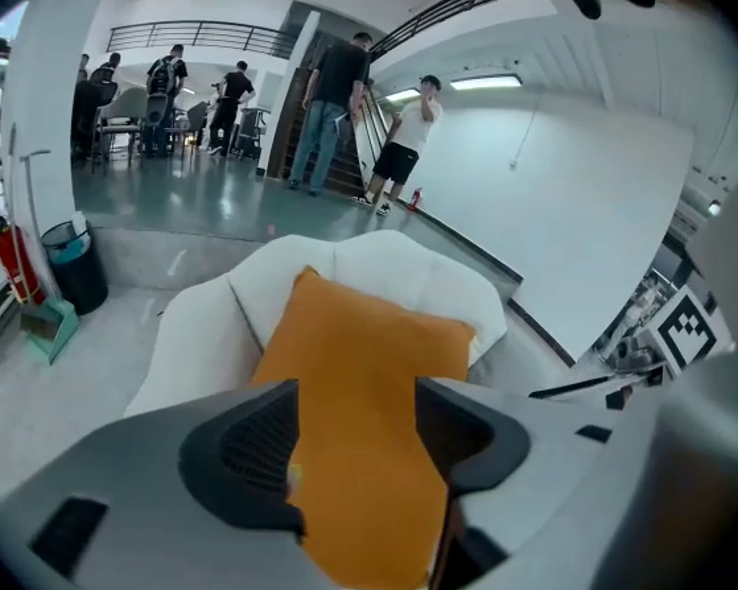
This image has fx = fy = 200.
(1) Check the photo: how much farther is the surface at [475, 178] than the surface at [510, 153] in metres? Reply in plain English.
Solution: Depth-wise, the surface at [475, 178] exceeds the surface at [510, 153] by 0.51 m.
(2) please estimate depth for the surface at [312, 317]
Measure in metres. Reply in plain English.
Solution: The surface at [312, 317] lies at roughly 0.31 m from the camera.
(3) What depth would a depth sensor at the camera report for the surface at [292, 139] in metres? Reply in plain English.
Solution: The surface at [292, 139] lies at roughly 2.00 m from the camera.
